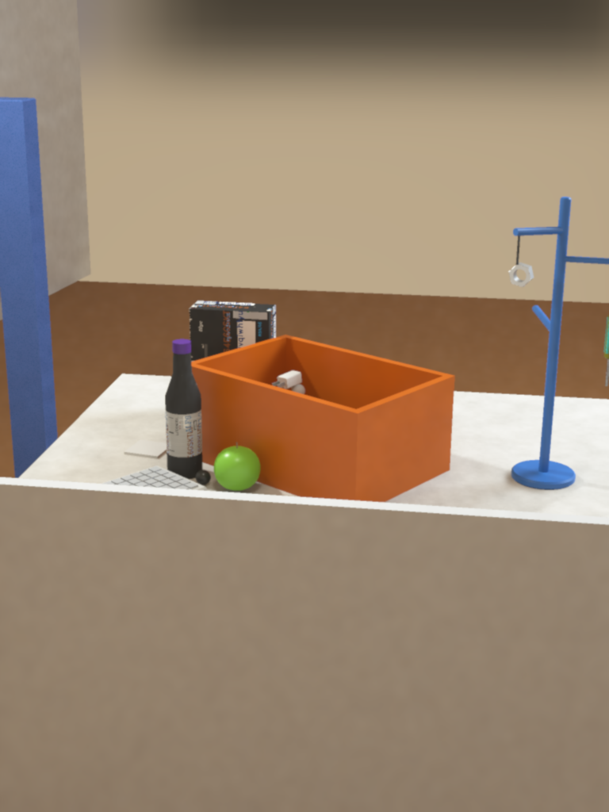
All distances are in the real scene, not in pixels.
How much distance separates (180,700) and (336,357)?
0.807 metres

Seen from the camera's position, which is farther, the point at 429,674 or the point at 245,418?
the point at 245,418

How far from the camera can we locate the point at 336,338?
559.3cm

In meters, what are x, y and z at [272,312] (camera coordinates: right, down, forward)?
(-0.060, -0.176, 2.157)

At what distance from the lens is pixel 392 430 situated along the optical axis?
181.7 cm

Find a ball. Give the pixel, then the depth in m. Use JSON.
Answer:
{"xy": [203, 476], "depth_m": 1.890}

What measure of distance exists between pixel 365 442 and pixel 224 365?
37.3 centimetres

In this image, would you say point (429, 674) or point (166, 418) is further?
point (166, 418)

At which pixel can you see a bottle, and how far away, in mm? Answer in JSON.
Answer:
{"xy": [183, 415], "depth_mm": 1889}

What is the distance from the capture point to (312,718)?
1.416 meters

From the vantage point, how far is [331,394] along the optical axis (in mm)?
2098

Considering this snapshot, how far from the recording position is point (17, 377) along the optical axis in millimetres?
3422

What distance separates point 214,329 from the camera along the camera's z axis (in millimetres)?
2155

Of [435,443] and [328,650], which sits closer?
[328,650]

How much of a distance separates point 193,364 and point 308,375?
0.251 metres

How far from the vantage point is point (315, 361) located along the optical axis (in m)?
2.103

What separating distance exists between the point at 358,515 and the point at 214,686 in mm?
297

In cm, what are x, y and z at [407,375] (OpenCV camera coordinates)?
(17.6, -5.2, 197.0)

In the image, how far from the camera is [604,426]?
2.195 metres
